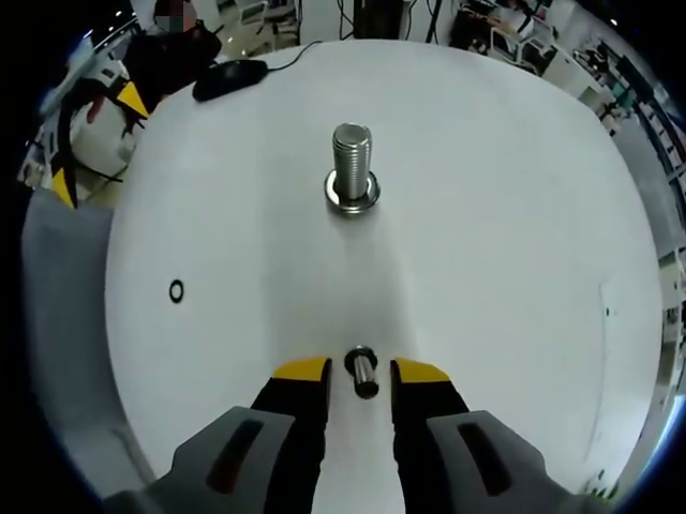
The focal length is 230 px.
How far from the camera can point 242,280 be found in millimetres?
146

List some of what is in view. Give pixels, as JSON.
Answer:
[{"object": "small bolt", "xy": [363, 371]}]

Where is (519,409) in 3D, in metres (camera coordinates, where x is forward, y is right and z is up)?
(0.121, 0.142, -0.125)

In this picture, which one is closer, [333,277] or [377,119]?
[333,277]

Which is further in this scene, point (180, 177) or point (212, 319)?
point (180, 177)

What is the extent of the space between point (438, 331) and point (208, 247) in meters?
0.179

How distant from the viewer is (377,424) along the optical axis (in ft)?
0.407

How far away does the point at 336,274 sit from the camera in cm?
14.8

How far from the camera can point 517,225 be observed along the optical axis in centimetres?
15.8

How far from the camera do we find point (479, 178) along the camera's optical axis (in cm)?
16.8

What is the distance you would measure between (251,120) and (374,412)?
27.6 cm

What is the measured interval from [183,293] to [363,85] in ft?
0.884

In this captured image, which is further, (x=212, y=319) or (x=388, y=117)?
(x=388, y=117)

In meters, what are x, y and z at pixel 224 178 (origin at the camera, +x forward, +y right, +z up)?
(0.166, -0.110, 0.072)

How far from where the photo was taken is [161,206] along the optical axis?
0.529ft

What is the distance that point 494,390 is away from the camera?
12.7 centimetres

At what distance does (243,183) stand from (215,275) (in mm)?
77

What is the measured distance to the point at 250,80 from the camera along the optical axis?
0.627ft
